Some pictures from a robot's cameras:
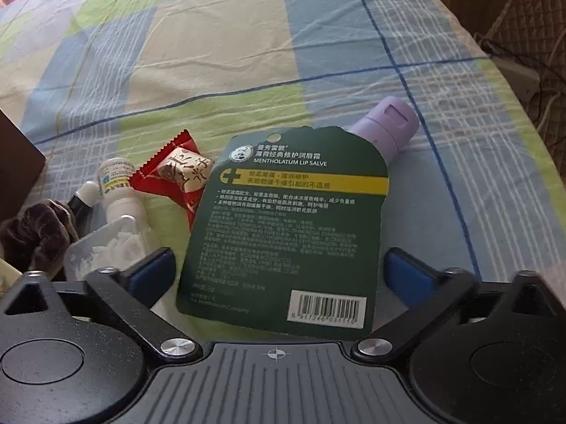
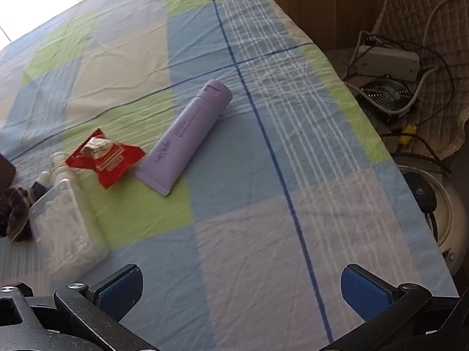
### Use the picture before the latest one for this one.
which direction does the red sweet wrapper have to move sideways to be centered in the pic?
Right

